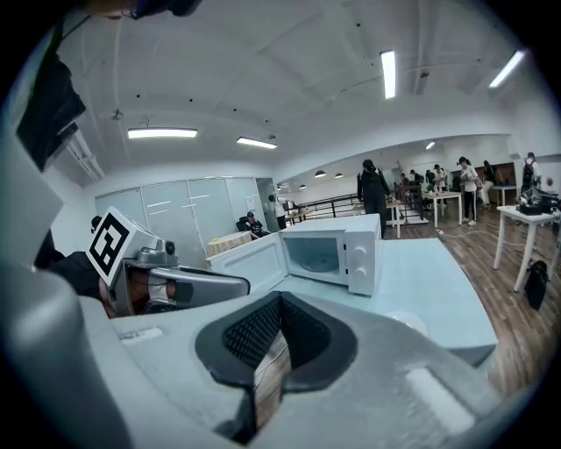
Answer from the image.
Please determine whether the surface at x=206, y=146 is closer to the camera than the surface at x=308, y=265. Write 1 for yes and 0 for no. 0
What's the camera depth reading for the surface at x=356, y=111? I'd estimate 2.46 metres.
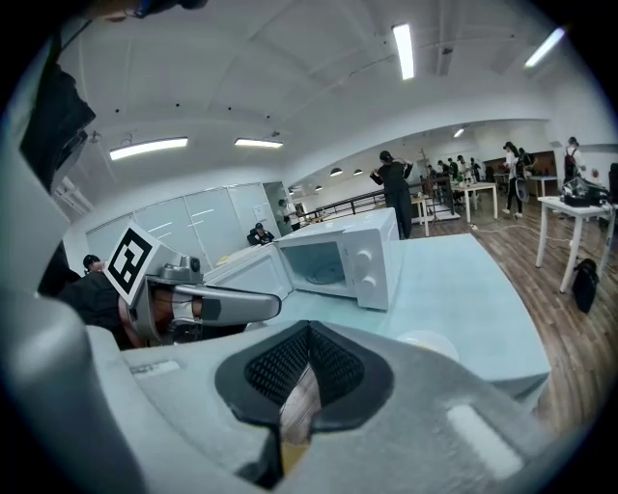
Please determine whether the surface at x=394, y=205 is closer to the camera than the surface at x=229, y=227. Write 1 for yes and 0 for no. 1
What's the camera depth reading for the surface at x=329, y=152? I'd estimate 3.31 metres.
